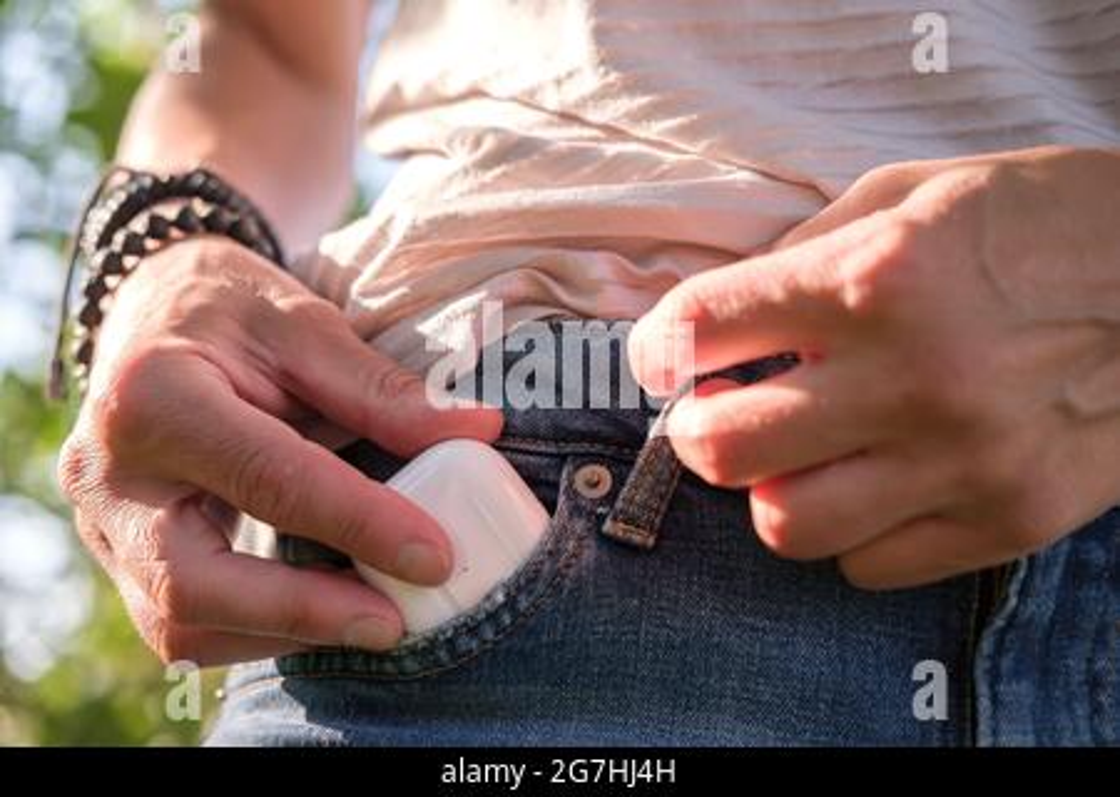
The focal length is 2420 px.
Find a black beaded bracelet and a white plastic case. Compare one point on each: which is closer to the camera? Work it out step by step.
Black beaded bracelet: at (143, 240), depth ≈ 62.3 cm
White plastic case: at (469, 526), depth ≈ 51.4 cm
Comparison: 51.4 < 62.3
Closer to the camera: white plastic case
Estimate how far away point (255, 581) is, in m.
0.526
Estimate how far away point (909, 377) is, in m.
0.468
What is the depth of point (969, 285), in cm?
47.1
